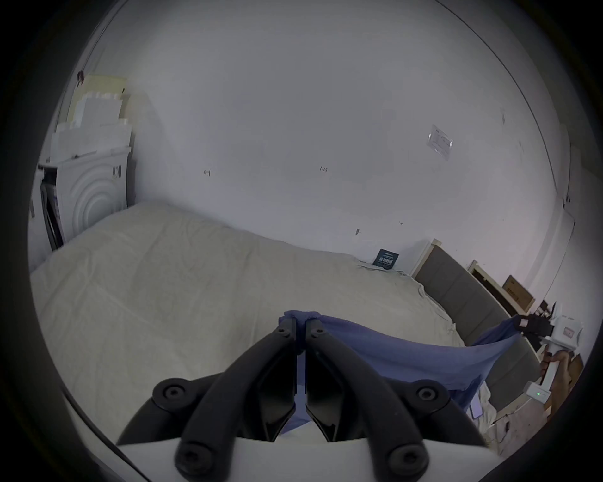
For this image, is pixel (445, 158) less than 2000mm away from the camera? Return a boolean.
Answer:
True
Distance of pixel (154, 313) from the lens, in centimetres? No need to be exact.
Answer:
About 37cm
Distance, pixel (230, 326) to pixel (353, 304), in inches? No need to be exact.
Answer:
About 20in
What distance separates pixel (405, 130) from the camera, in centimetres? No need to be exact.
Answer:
About 81cm
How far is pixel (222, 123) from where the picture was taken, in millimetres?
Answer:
About 786mm
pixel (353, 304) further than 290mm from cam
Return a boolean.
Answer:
True
